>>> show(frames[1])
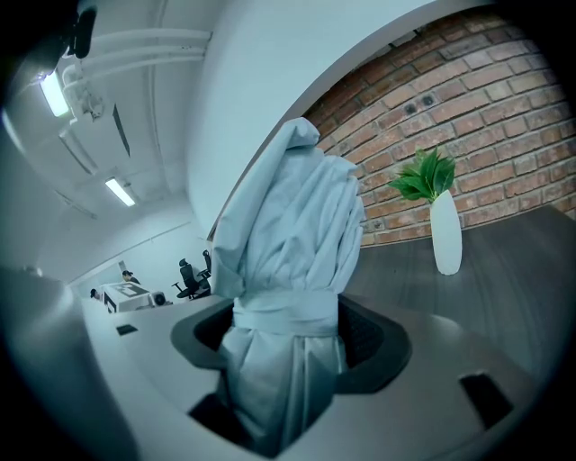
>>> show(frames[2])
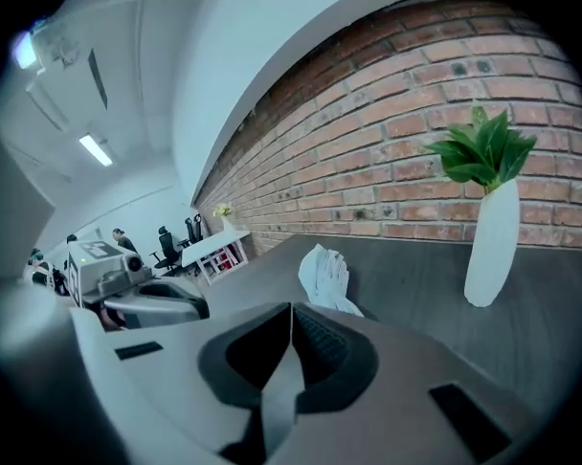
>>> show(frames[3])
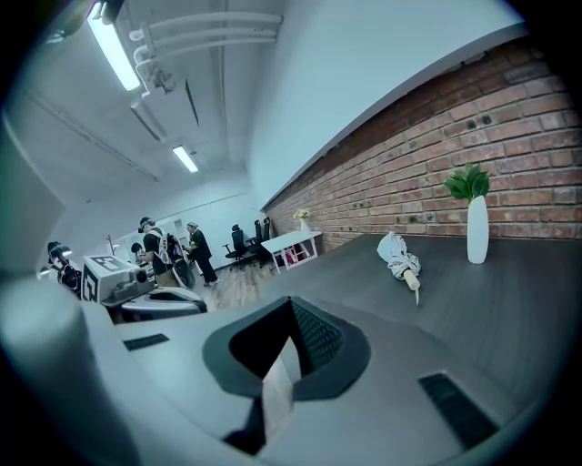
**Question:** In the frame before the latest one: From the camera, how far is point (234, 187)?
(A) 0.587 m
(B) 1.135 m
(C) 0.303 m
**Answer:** B

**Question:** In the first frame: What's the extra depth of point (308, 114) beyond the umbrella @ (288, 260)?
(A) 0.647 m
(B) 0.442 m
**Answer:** B

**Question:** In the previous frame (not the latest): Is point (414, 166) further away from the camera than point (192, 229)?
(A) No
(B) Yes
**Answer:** A

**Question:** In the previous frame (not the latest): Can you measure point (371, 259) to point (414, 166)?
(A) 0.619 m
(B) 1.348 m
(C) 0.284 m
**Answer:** C

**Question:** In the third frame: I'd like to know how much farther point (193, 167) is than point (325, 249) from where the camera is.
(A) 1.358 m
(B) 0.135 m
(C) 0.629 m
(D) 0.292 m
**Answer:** A

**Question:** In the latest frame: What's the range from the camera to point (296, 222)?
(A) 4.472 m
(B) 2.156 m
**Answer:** B

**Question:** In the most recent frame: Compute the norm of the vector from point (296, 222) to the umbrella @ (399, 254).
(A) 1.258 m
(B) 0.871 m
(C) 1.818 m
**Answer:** C

